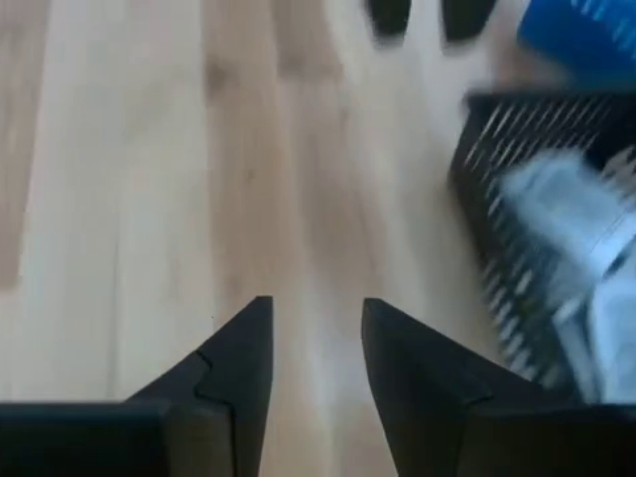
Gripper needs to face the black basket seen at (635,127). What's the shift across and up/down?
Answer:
Right by 16.8 cm / up by 3.3 cm.
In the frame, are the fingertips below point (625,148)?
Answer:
Yes.
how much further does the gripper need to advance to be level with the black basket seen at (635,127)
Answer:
12.4 cm.
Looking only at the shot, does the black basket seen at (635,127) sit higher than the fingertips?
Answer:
Yes.
